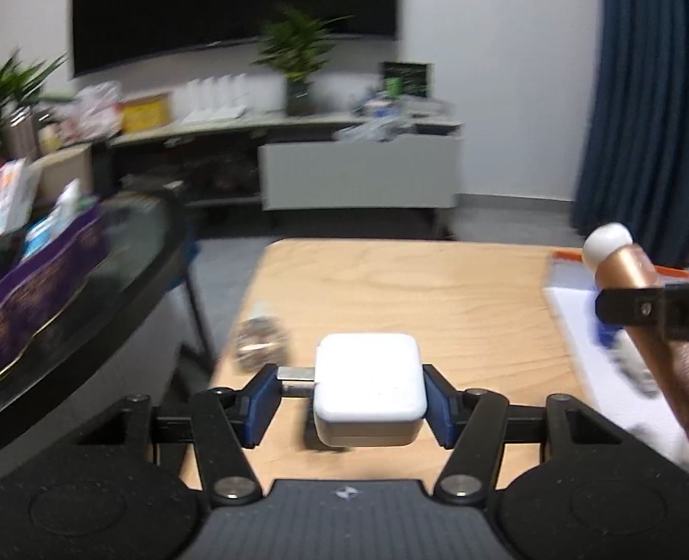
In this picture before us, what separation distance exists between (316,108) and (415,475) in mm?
1487

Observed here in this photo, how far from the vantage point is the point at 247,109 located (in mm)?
1402

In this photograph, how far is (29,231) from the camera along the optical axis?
1.097ft

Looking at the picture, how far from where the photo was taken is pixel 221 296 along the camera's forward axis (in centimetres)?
110.1

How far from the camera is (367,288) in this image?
43.4 centimetres

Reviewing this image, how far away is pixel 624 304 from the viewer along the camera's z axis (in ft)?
0.429

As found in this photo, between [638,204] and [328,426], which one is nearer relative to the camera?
[328,426]

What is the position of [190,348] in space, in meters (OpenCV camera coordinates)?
(-0.357, 0.159, 0.828)

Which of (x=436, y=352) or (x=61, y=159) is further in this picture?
(x=61, y=159)

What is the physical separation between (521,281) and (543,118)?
141.3 cm

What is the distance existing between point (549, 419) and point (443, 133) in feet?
4.074

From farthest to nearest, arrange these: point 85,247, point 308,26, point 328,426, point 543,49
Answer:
point 543,49 → point 308,26 → point 85,247 → point 328,426

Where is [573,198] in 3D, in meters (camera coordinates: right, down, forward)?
(1.170, -0.420, 1.677)

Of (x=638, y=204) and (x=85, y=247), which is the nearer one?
(x=85, y=247)

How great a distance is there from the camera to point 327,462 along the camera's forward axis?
245 millimetres

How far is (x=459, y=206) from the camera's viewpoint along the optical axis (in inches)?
67.65

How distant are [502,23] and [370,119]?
77.4 cm

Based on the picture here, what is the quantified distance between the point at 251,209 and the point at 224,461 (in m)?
1.637

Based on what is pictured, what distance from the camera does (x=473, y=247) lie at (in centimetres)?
52.7

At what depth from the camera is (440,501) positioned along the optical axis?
5.7cm

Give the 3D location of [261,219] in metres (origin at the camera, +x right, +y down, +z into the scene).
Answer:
(-0.341, -0.249, 1.547)

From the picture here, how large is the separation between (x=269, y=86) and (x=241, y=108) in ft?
0.490

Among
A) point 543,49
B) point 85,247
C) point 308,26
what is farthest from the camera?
point 543,49
